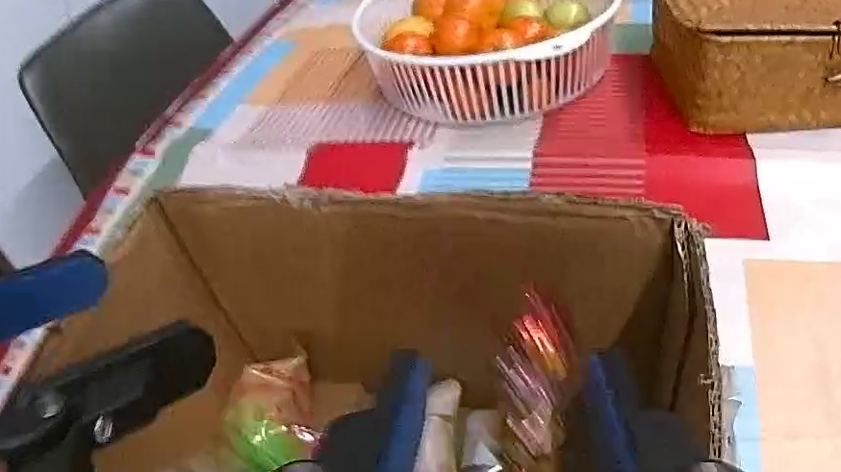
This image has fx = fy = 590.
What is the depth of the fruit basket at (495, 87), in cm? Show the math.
True size ≈ 20.9 cm
Opposite edges: (367, 59), (613, 18)
Size in the image = sqrt((613 - 367)^2 + (59 - 18)^2) = 249 px
Distance = focal length * true size / size in the image = 590 * 20.9 / 249 = 49.5 cm
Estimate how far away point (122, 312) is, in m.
0.214
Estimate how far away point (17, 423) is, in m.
0.076
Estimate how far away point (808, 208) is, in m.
0.384
